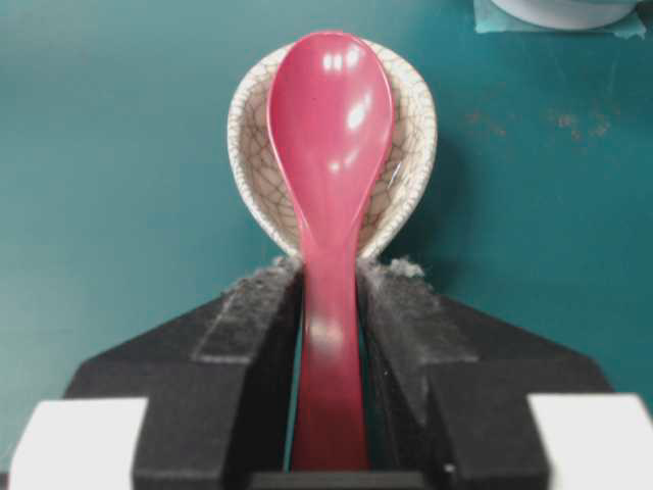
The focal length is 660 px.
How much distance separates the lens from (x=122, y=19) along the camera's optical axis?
0.28 metres

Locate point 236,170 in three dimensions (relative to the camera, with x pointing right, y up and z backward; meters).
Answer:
(-0.024, 0.023, -0.181)

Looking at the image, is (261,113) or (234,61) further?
(234,61)

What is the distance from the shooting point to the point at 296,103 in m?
0.19

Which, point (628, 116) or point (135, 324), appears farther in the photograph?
point (628, 116)

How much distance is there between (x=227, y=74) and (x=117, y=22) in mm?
61

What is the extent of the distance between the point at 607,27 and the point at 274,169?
15.8cm

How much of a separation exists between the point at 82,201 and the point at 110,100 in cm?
5.0

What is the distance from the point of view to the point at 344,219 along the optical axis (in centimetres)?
17.6

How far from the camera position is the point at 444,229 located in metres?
0.21

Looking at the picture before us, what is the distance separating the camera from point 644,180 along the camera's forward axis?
0.706ft

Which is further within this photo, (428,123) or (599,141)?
(599,141)

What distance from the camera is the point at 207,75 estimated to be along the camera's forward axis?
10.11 inches

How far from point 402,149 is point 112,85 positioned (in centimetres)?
12.6

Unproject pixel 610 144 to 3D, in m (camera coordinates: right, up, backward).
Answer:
(0.098, 0.037, -0.225)

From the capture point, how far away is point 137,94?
0.25m

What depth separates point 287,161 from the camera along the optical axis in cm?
18.6

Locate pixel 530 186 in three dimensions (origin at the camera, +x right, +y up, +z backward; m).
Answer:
(0.068, 0.022, -0.216)

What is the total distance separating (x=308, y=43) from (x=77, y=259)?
0.321 feet

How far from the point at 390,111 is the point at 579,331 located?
81 millimetres

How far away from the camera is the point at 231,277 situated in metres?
0.20
